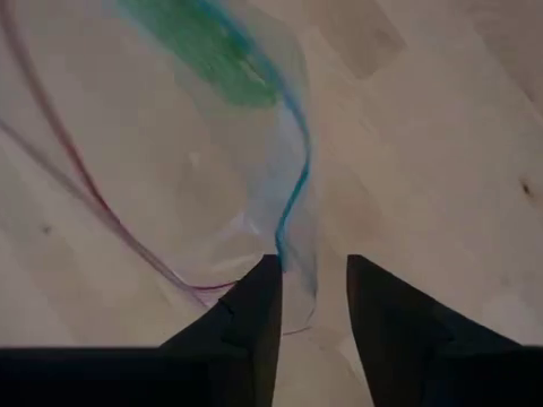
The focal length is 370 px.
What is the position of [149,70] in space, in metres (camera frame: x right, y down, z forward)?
(-0.094, -0.103, 0.288)

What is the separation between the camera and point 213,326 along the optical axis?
6.4 cm

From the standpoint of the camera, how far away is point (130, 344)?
297mm

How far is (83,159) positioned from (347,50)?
8.78 inches

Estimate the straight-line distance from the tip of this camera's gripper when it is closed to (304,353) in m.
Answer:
0.192

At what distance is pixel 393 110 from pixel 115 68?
216mm

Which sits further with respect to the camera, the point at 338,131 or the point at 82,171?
the point at 82,171

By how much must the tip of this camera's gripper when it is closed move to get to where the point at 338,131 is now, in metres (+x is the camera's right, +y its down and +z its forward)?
(0.035, -0.073, 0.159)

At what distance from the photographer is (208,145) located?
11.14 inches

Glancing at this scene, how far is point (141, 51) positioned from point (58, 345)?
0.821ft

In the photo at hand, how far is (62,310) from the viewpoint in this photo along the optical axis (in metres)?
0.305

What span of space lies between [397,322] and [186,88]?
0.258 meters

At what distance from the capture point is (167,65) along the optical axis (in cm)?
28.6

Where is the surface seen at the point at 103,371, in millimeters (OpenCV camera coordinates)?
(-16, 16, 35)

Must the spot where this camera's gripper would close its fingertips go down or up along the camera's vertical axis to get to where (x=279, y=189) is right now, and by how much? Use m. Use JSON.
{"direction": "up", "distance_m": 0.031}

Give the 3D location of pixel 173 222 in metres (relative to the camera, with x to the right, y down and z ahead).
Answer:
(-0.076, 0.015, 0.289)

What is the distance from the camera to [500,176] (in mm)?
252

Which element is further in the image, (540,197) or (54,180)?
(54,180)

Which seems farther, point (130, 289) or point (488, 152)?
point (130, 289)

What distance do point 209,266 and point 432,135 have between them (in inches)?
7.57

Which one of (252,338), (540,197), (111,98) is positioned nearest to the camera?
(252,338)

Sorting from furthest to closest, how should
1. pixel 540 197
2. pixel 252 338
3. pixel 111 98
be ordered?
pixel 111 98 → pixel 540 197 → pixel 252 338

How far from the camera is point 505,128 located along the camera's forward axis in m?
0.251

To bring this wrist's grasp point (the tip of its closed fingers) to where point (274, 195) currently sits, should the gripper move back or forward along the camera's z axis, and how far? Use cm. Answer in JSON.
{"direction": "forward", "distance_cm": 16.8}

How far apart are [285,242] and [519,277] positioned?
0.169 m

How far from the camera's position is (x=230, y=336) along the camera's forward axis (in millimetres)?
61

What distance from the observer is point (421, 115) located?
259mm
